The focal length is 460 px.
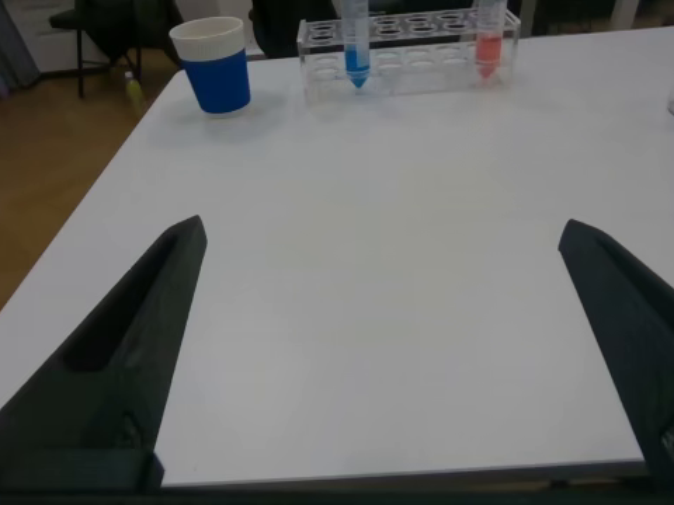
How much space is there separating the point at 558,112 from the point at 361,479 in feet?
1.355

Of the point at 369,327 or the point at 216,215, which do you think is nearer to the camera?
the point at 369,327

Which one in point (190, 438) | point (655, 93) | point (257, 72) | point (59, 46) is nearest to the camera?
point (190, 438)

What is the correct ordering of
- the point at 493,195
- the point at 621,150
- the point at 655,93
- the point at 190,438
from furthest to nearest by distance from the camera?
the point at 655,93 > the point at 621,150 > the point at 493,195 > the point at 190,438

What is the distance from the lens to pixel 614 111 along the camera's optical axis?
1.484ft

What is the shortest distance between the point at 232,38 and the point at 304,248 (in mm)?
261

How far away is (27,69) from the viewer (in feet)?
8.955

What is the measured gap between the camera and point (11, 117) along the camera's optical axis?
7.936 ft

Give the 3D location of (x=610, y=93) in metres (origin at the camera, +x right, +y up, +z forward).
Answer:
(0.298, 0.174, 0.482)

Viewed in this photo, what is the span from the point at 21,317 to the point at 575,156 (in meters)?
0.457

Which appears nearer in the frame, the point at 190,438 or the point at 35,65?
the point at 190,438

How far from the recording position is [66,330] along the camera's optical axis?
304mm

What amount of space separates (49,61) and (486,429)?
11.084 feet

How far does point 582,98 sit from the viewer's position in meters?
0.476

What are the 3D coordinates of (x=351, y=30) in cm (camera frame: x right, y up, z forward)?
(1.6, 23.5, 47.6)

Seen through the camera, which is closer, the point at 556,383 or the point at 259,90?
the point at 556,383

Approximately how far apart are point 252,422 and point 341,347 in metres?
0.066

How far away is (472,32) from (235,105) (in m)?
0.284

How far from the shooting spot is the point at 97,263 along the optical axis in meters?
0.349

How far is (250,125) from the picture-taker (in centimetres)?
49.5

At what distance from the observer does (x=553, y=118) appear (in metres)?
0.451

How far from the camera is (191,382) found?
0.264 metres

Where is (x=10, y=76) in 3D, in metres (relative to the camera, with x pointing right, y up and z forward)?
(-1.913, 1.034, 2.673)
